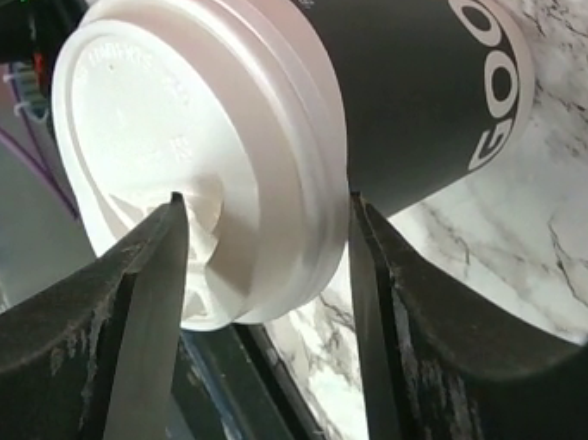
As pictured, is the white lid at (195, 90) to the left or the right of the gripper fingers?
left
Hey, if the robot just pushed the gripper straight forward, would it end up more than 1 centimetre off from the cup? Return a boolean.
true
